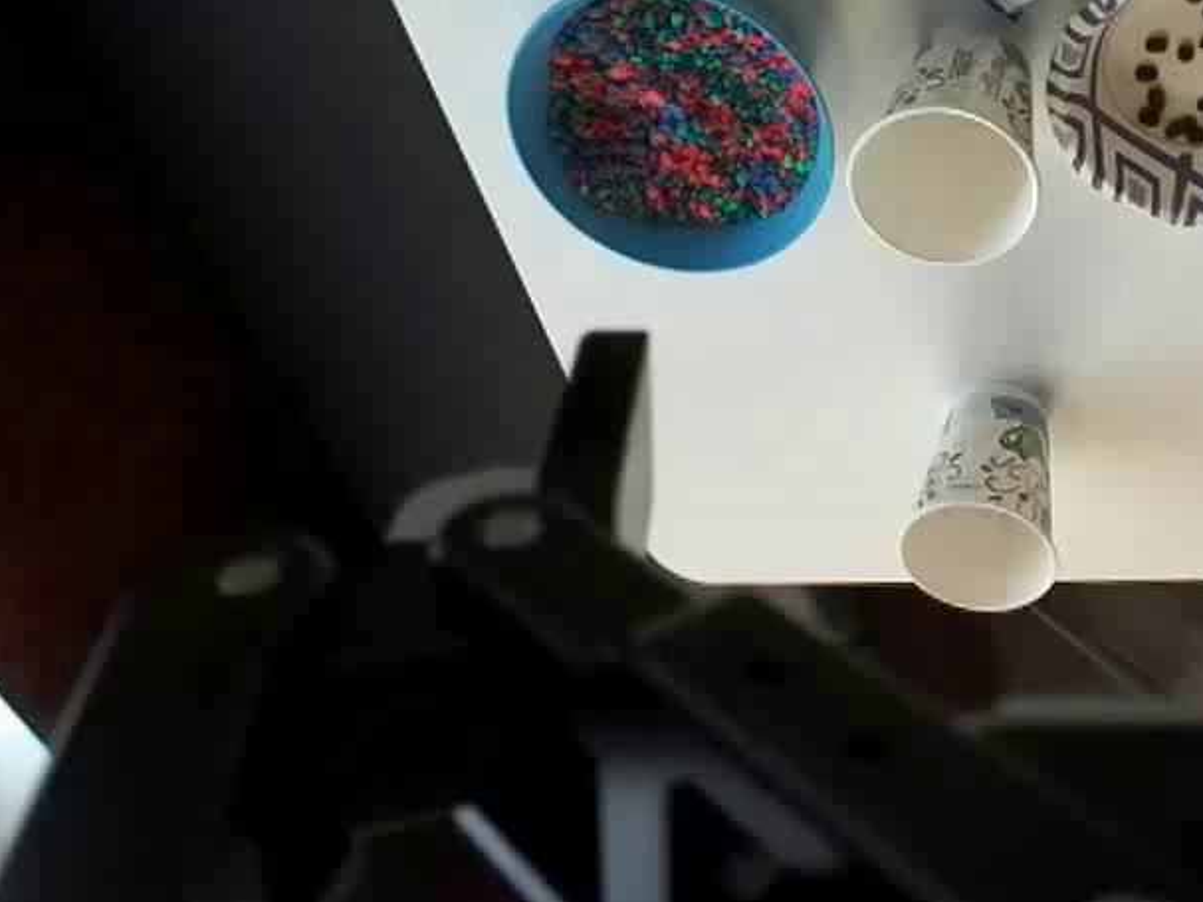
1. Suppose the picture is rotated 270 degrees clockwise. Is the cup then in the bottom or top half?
top
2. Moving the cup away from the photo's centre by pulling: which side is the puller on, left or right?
right
